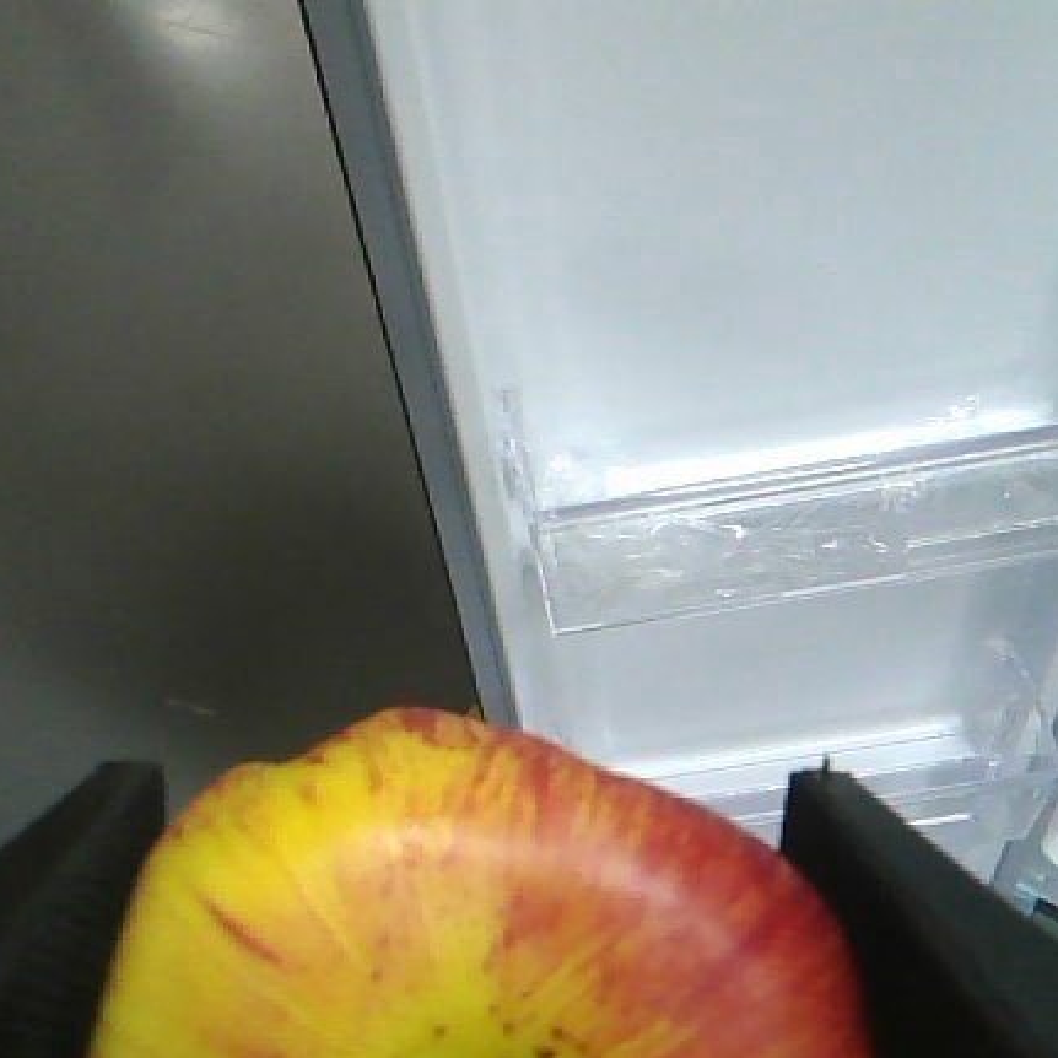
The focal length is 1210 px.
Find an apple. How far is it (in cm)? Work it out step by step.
Pixel: (430, 946)
Endpoints: (121, 943), (843, 943)
Apparent size = 843 - 121 = 722 px
True size ~ 5.2 cm
Distance = focal length * true size / apparent size = 1210 * 5.2 / 722 = 8.7 cm
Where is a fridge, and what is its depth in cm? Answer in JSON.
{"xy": [830, 354], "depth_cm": 53.6}
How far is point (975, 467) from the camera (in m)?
0.495
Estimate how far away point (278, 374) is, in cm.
177.9
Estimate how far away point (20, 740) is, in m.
1.398
